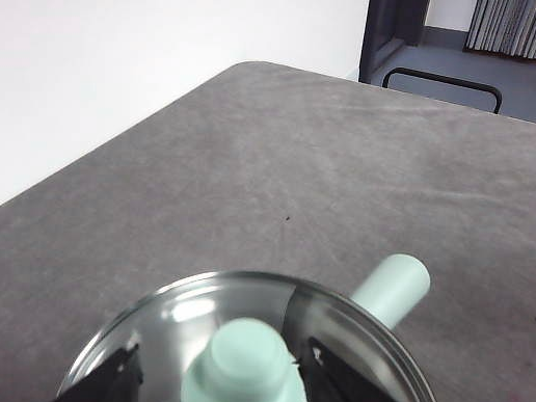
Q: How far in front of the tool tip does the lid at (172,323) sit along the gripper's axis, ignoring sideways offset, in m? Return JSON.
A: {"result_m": 0.116}
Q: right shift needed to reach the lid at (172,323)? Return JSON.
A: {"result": false}
